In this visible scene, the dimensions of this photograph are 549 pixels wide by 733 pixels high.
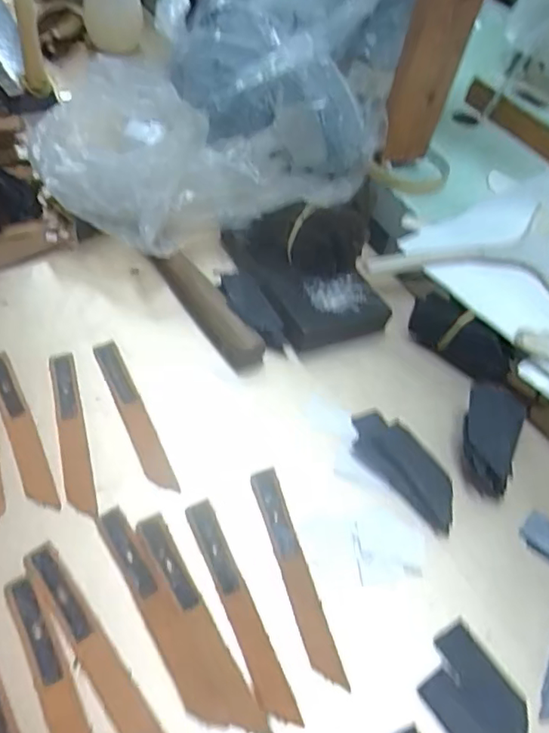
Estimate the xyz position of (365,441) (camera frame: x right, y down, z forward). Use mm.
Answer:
(59, 49, 391)

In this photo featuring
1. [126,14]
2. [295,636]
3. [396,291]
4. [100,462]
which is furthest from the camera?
[126,14]

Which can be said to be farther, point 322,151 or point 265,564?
point 322,151

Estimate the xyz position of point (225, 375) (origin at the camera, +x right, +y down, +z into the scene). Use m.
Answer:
(-0.035, 0.006, 0.417)

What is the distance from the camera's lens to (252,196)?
498 mm

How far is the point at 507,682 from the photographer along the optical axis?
0.31 metres

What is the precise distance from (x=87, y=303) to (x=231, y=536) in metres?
0.22

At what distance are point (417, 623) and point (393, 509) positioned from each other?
6.5 cm

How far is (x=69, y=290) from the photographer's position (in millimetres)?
453

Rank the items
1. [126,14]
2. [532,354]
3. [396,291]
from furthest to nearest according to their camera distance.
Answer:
[126,14]
[396,291]
[532,354]

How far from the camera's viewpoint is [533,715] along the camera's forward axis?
0.30m

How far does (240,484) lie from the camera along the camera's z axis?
0.36 m

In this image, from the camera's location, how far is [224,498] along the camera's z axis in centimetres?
35.2

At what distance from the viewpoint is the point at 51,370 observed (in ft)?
1.31

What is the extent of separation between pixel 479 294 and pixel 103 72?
39.2cm

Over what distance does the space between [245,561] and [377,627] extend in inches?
3.10

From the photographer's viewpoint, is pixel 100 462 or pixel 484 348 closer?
pixel 100 462

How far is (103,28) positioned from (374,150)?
0.44 m

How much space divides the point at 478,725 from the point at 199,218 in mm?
384

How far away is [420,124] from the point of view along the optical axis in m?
0.52

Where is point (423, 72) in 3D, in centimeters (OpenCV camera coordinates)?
(11.9, -23.6, 47.9)

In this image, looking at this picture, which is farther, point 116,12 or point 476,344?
point 116,12

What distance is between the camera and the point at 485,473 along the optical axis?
37.5cm
